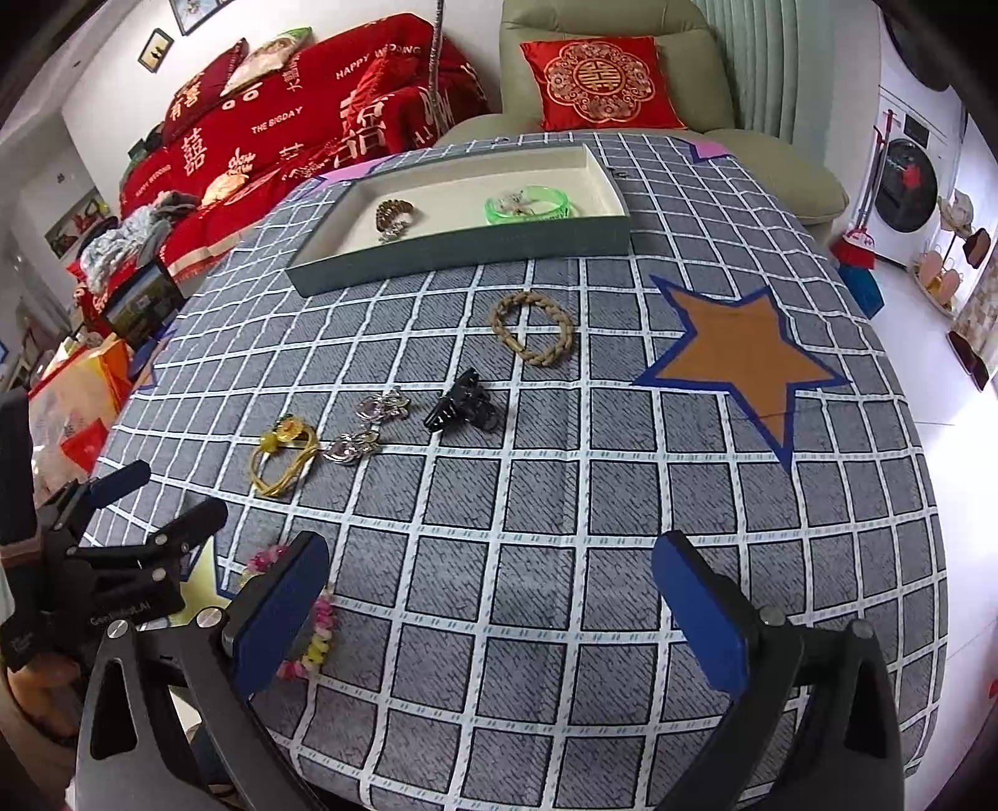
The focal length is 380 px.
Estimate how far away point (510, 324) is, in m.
0.231
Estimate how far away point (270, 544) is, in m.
0.180
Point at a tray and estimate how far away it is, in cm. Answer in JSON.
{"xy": [448, 193], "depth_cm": 36.4}
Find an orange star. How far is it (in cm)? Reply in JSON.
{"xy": [736, 347], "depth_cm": 19.5}
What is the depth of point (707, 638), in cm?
6.7
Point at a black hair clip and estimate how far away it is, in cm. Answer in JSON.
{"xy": [466, 403], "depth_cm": 19.2}
